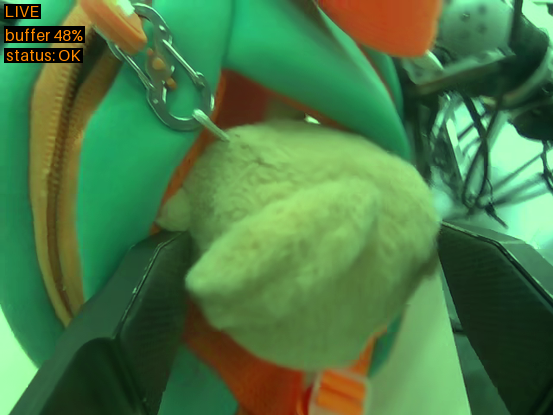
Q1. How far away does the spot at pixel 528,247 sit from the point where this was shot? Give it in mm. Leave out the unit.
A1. 72

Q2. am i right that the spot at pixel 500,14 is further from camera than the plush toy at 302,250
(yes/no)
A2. yes

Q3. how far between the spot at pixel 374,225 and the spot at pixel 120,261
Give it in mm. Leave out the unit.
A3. 59

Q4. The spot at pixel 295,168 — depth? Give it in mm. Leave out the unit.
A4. 81

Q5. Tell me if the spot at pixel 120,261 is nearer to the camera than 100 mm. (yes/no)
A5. yes

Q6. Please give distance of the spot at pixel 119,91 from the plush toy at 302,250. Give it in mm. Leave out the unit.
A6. 53

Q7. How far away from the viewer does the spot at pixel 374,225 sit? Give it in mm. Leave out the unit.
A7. 78

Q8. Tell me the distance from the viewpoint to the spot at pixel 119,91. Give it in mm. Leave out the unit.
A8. 75

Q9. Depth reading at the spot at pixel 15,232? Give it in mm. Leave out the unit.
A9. 80

